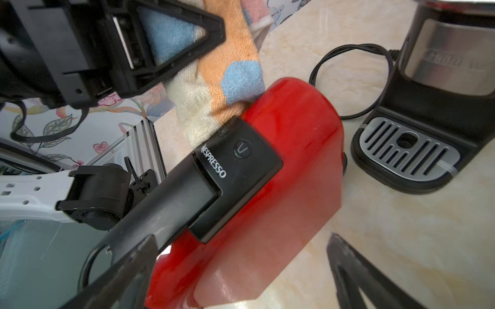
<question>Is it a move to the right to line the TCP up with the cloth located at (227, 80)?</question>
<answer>no</answer>
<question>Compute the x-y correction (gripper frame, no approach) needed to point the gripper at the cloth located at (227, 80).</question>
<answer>1.2 cm left, then 7.3 cm up</answer>
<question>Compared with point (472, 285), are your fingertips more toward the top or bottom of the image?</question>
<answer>top</answer>
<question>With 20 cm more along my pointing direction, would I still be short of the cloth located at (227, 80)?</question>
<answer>no</answer>
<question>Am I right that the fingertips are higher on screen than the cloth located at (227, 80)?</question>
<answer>no</answer>
